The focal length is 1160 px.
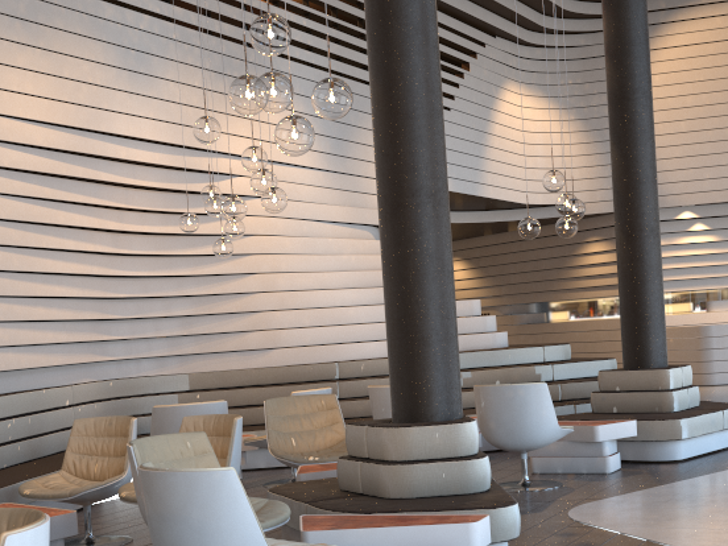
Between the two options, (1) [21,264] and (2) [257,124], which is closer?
(1) [21,264]

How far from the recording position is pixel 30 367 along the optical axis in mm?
8815

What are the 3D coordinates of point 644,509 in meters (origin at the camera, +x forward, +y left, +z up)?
(6.96, -1.70, -1.43)

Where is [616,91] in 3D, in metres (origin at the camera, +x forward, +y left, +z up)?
(9.99, -2.12, 1.51)

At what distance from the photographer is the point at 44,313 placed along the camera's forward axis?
29.3 feet

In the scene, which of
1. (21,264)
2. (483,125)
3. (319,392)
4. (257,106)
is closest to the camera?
(257,106)

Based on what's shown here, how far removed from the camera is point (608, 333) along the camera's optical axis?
18937 millimetres

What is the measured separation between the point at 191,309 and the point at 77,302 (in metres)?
1.46

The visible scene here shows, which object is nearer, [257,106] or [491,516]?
[257,106]

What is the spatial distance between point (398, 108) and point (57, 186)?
3.82 meters

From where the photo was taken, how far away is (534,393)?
8.01 metres

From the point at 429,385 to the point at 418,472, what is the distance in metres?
0.48

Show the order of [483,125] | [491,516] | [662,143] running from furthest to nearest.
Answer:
[662,143] > [483,125] > [491,516]

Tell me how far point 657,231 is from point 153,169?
4289 millimetres

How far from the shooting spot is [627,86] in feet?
32.6

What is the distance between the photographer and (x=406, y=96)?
6.00 metres

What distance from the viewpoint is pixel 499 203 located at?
1714 centimetres

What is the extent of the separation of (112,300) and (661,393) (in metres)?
4.71

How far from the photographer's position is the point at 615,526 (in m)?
6.46

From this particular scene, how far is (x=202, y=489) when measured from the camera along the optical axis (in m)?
4.05

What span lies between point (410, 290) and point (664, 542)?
1.85 meters

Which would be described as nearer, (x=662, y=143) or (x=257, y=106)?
(x=257, y=106)

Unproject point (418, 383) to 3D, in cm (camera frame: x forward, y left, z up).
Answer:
(594, -28, -57)
